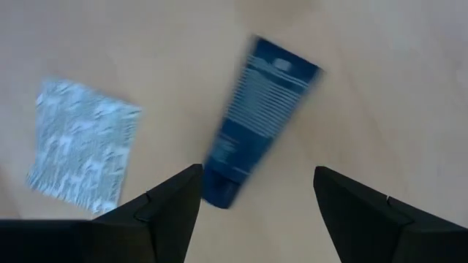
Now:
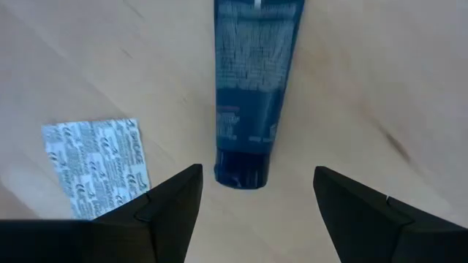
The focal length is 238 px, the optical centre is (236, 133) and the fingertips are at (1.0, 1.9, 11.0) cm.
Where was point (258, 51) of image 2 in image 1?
[268, 102]
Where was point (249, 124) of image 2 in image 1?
[240, 157]
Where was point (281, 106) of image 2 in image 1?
[268, 151]
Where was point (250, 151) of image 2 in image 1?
[229, 177]
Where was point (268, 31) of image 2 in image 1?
[281, 90]
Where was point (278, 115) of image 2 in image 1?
[262, 156]
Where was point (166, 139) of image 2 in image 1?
[158, 137]
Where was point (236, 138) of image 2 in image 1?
[226, 164]
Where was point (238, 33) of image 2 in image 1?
[259, 82]
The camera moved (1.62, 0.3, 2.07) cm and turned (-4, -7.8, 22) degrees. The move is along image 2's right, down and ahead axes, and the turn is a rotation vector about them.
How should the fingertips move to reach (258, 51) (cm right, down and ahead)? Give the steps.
Match in image 1: (268, 102)
Lens distortion: small
Without the rotation = (268, 102) rotated by (4, 7.8, -22) degrees = (284, 68)
Parallax in x = 284 - 258 = 26 px
Pixels from centre = 284 - 236 = 48 px
Depth = (focal length * move right - pixels from centre * move ahead) / parallax = (238 * 1.62 - 48 * 2.07) / 26 = (385.56 - 99.36) / 26 = 286.2 / 26 = 11.0 cm
Right of the camera = (x - centre x) * depth / focal length = (258 - 236) * 11.0 / 238 = 1.0 cm
Down from the camera = (y - centre y) * depth / focal length = (51 - 133) * 11.0 / 238 = -3.8 cm
From the fingertips = (right, down, depth) - fingertips = (1.0, -3.8, 11.0) - (1.0, 1.9, 11.0) = (0.0, -5.7, 0.0) cm
Between the fingers? no
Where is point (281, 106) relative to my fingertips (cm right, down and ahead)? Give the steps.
Match in image 1: (268, 151)
Lens distortion: small
Without the rotation = (268, 151) rotated by (4, 7.8, -22) degrees = (302, 115)
Parallax in x = 302 - 281 = 21 px
Pixels from centre = 302 - 236 = 66 px
Depth = (focal length * move right - pixels from centre * move ahead) / parallax = (238 * 1.62 - 66 * 2.07) / 21 = (385.56 - 136.62) / 21 = 248.94 / 21 = 11.9 cm
Right of the camera = (x - centre x) * depth / focal length = (281 - 236) * 11.9 / 238 = 2.2 cm
Down from the camera = (y - centre y) * depth / focal length = (106 - 133) * 11.9 / 238 = -1.4 cm
From the fingertips = (right, down, depth) - fingertips = (2.2, -1.4, 11.9) - (1.0, 1.9, 11.0) = (1.2, -3.3, 0.9) cm
Between the fingers? no
